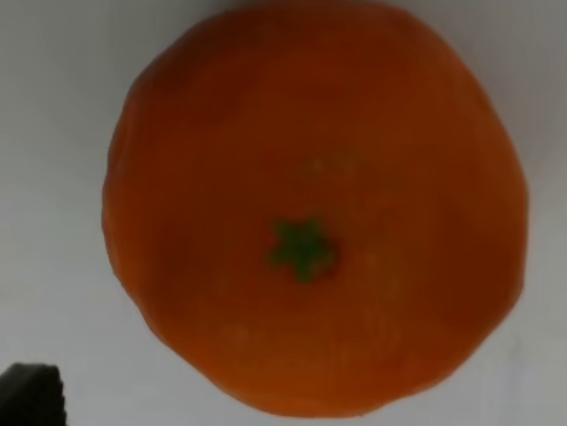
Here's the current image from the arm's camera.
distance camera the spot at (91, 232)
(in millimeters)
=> approximately 192 millimeters
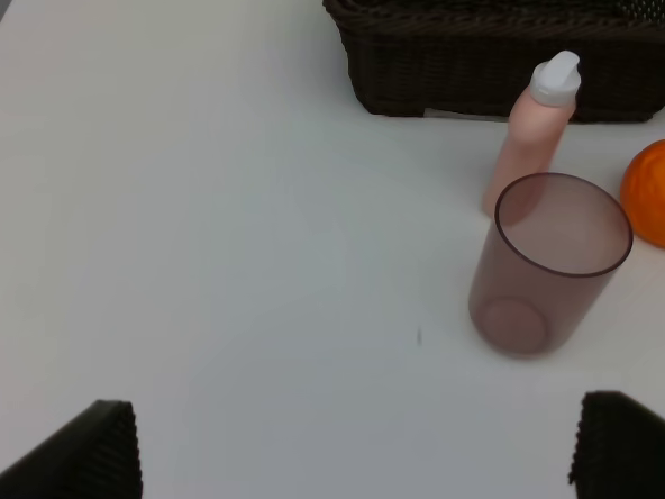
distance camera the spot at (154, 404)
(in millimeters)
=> approximately 383 millimeters
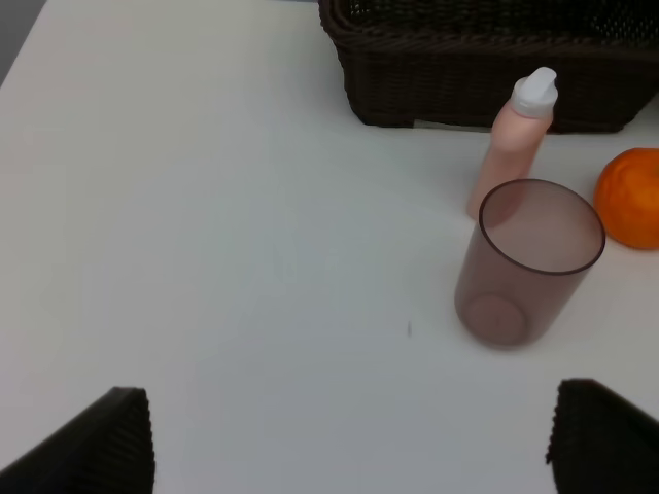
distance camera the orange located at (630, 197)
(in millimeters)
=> approximately 433 millimeters
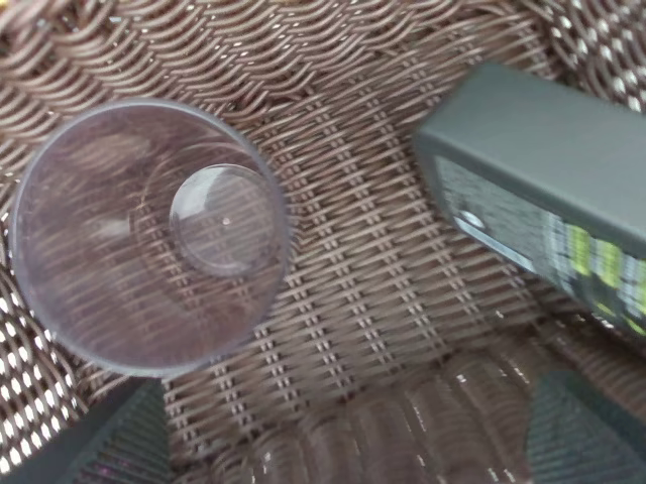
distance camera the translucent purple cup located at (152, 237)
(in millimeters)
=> approximately 244 millimeters
